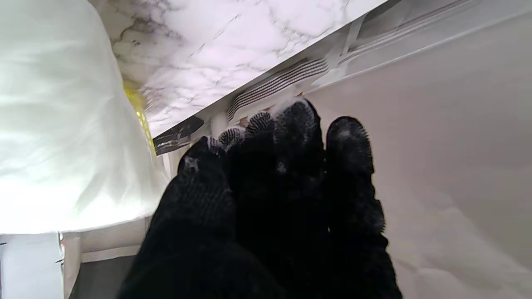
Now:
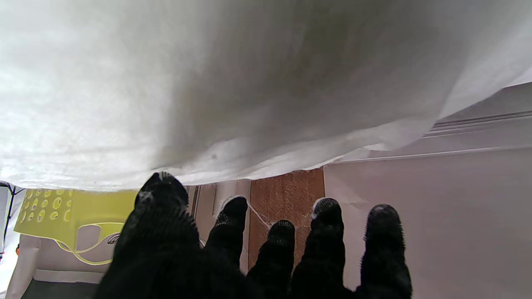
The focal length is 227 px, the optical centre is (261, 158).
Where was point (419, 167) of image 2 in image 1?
[398, 71]
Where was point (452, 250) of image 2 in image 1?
[439, 143]
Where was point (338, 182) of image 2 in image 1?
[320, 108]
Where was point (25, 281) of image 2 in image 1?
[75, 265]
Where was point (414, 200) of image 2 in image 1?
[396, 105]
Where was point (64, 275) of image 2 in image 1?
[105, 254]
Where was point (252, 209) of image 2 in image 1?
hidden
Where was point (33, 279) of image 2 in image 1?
[81, 262]
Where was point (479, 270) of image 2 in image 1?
[468, 157]
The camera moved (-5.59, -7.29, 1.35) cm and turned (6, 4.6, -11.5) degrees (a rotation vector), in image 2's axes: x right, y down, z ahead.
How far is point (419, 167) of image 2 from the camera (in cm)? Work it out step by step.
In image 1: (398, 71)
Lens distortion: small
Corrected for the turn = (398, 71) rotated by (-6, -4.6, 11.5) degrees = (382, 125)
Disparity in y = 125 − 167 = -42 px
Pixels from centre = 125 − 158 = -33 px
Depth = (focal length × move down − pixels from centre × move ahead) / disparity = (227 × (-7.29) − (-33) × 1.35) / (-42) = (-1654.83 − (-44.55)) / (-42) = -1610.28 / (-42) = 38.3 cm
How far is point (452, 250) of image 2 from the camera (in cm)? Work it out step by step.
In image 1: (439, 143)
Lens distortion: small
Corrected for the turn = (439, 143) rotated by (-6, -4.6, 11.5) degrees = (410, 199)
Disparity in y = 199 − 250 = -51 px
Pixels from centre = 199 − 158 = 41 px
Depth = (focal length × move down − pixels from centre × move ahead) / disparity = (227 × (-7.29) − 41 × 1.35) / (-51) = (-1654.83 − 55.35) / (-51) = -1710.18 / (-51) = 33.5 cm
